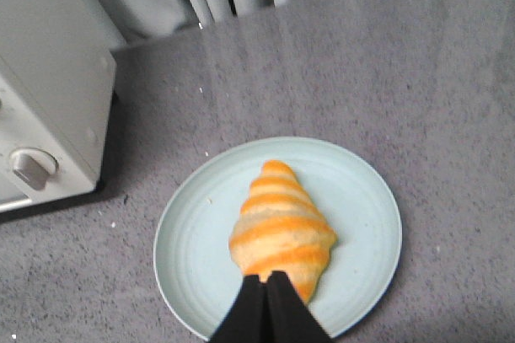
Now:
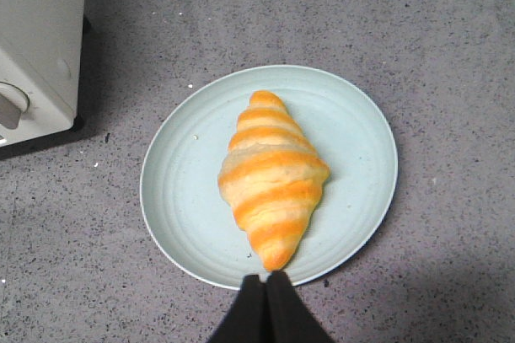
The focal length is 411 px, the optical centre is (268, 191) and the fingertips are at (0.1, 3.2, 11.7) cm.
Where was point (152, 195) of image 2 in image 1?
[165, 255]
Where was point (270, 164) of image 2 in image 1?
[280, 228]
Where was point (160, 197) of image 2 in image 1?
[172, 258]
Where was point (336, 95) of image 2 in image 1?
[343, 166]
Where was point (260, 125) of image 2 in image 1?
[271, 191]
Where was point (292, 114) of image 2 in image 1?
[301, 182]
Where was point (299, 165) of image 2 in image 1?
[307, 230]
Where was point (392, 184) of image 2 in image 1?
[397, 251]
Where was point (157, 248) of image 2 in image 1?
[166, 307]
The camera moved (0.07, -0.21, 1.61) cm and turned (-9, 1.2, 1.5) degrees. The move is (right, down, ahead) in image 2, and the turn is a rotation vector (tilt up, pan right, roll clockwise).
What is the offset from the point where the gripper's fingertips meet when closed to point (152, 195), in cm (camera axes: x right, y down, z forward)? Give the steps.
Same point in image 1: (165, 255)
Lens distortion: small
Corrected for the turn = (165, 255) rotated by (9, -1.2, -1.5) degrees = (158, 193)
Disparity in x = 158 - 152 = 6 px, too small to triangulate
Estimated depth ~ 33.6 cm
Right of the camera = (x - centre x) * depth / focal length = (152 - 268) * 33.6 / 411 = -9.5 cm
Down from the camera = (y - centre y) * depth / focal length = (195 - 191) * 33.6 / 411 = 0.3 cm
From the fingertips = (right, down, depth) - fingertips = (-9.5, 0.3, 33.6) - (0.1, 3.2, 11.7) = (-9.6, -2.9, 21.9) cm
Would closing now pinch that exact spot? no
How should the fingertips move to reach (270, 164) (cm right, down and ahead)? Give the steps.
Same point in image 1: (280, 228)
Lens distortion: small
Corrected for the turn = (280, 228) rotated by (9, -1.2, -1.5) degrees = (271, 163)
Disparity in x = 271 - 270 = 1 px, too small to triangulate
Estimated depth ~ 28.9 cm
Right of the camera = (x - centre x) * depth / focal length = (270 - 268) * 28.9 / 411 = 0.1 cm
Down from the camera = (y - centre y) * depth / focal length = (164 - 191) * 28.9 / 411 = -1.9 cm
From the fingertips = (right, down, depth) - fingertips = (0.1, -1.9, 28.9) - (0.1, 3.2, 11.7) = (0.0, -5.1, 17.2) cm
Would closing now pinch that exact spot? no
